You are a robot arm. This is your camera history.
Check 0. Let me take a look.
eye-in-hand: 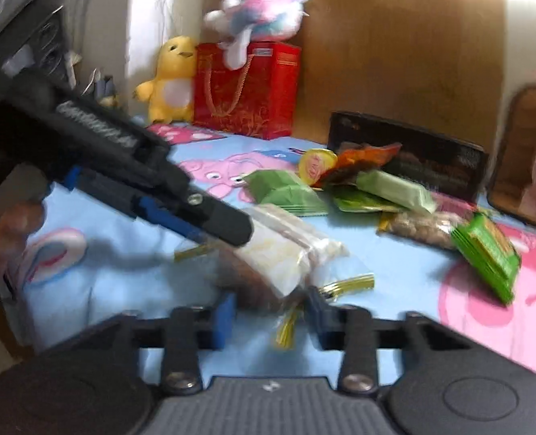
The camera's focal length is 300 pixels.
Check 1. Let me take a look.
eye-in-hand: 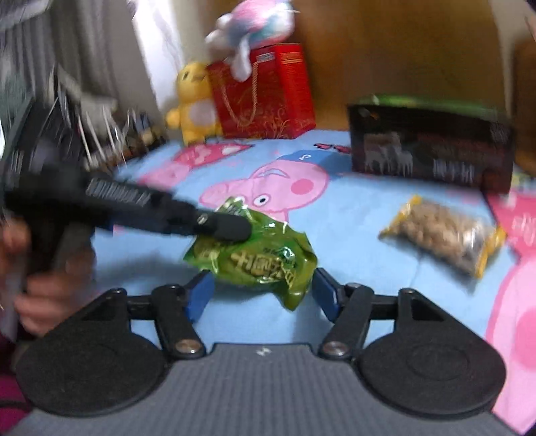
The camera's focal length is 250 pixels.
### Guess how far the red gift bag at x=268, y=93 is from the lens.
About 0.449 meters from the camera.

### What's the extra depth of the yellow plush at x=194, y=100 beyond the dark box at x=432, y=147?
The yellow plush at x=194, y=100 sits 0.337 meters further back.

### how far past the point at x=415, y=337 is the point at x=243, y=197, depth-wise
Around 0.231 meters deeper.

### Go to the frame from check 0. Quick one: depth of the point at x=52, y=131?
About 0.086 meters from the camera.

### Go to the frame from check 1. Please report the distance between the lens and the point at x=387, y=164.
0.248 meters from the camera.

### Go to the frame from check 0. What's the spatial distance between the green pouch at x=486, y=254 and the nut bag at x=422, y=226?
Approximately 0.066 meters.

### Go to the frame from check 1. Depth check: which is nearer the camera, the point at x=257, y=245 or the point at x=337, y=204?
I'd say the point at x=257, y=245.

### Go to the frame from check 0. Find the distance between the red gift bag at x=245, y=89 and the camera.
Around 0.550 meters.

